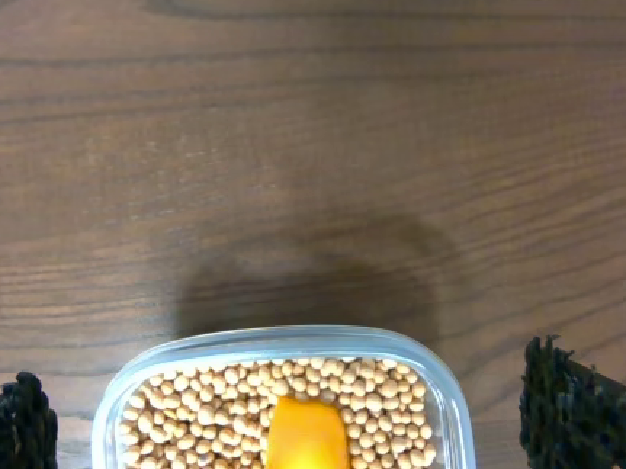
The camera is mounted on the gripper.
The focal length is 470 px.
(1) Camera-to-point at (50, 452) range? (Unit: mm) No need to be exact. Format: JSON
Solution: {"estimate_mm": 93}
(2) Checking: how far is the point at (493, 262) from my camera right now? (Unit: mm) No need to be exact. Format: JSON
Solution: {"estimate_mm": 270}
(3) What is the distance between the camera and the point at (29, 211)? (Unit: mm) No need to be exact. Format: JSON
Solution: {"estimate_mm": 261}
(4) Tell me how far into the scene the point at (623, 321) sits, measured from the camera. (Unit: mm) No need to be exact. Format: JSON
Solution: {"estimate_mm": 274}
(5) Find how much deeper the point at (616, 260) is than the point at (439, 408) in this image. (Unit: mm) No need to be exact. Format: JSON
Solution: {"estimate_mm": 66}
